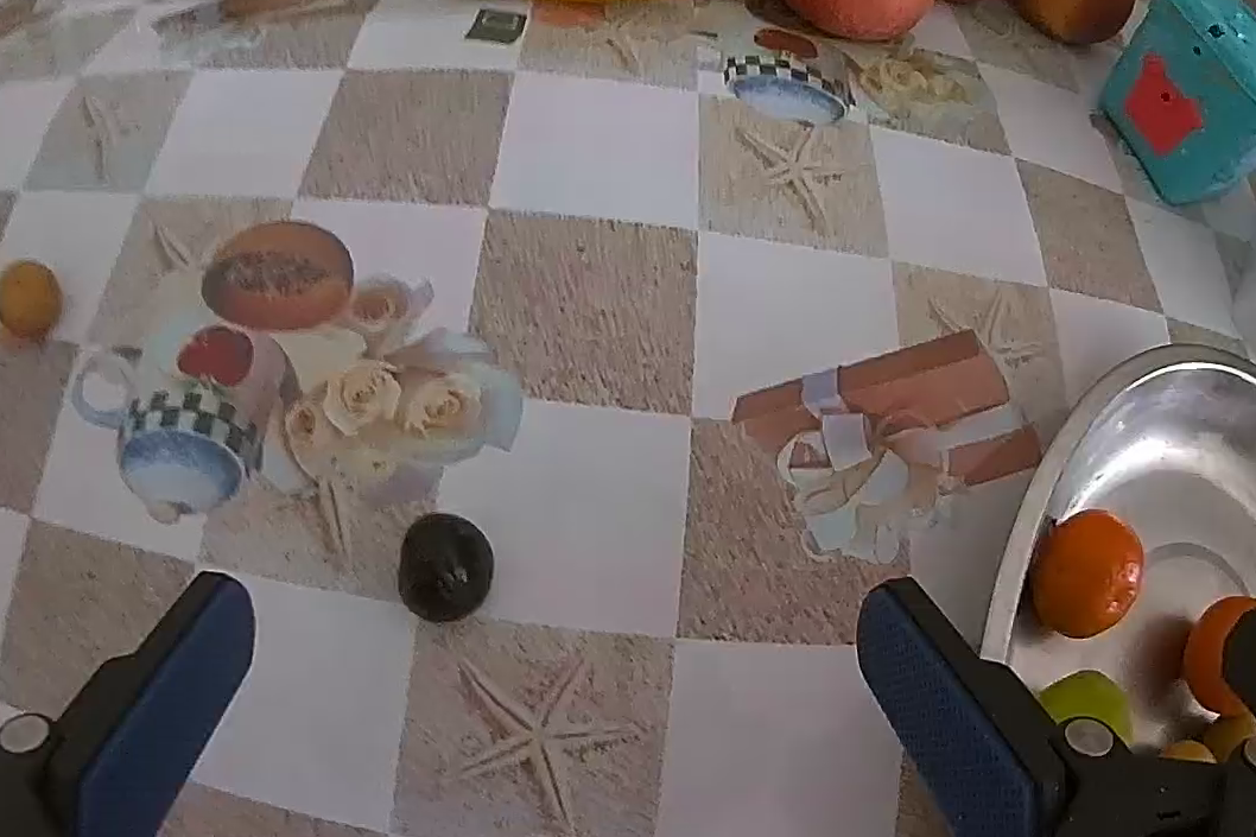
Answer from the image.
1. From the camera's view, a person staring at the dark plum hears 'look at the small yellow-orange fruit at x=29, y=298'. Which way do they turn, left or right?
left
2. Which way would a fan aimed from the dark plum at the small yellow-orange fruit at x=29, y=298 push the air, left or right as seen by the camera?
left
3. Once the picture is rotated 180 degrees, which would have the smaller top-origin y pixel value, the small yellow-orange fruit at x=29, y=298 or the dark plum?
the dark plum
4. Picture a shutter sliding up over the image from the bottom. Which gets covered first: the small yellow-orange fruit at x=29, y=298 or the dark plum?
the dark plum
